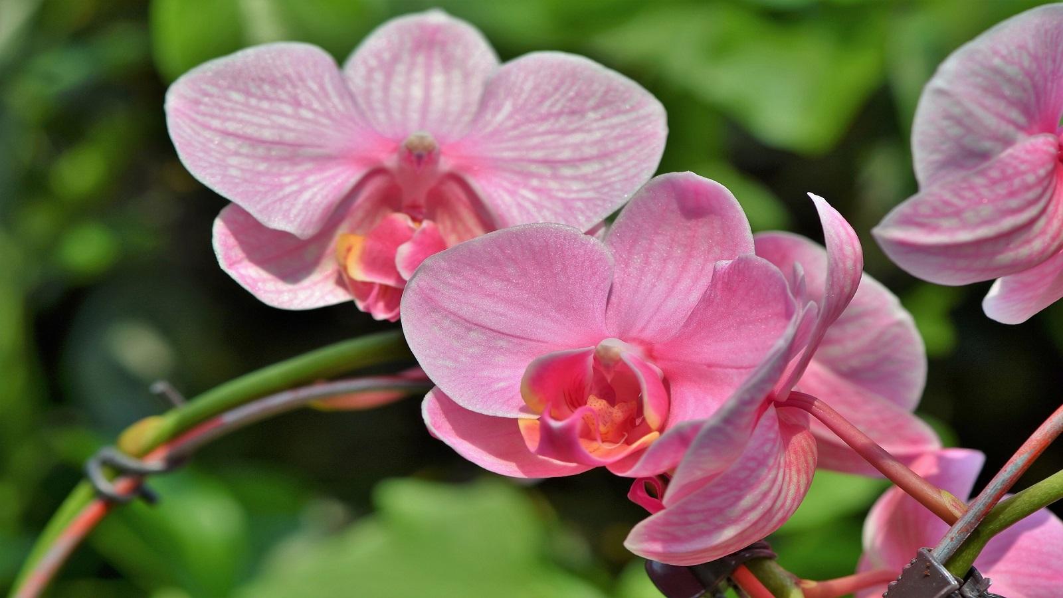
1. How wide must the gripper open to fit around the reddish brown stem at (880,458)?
3 millimeters.
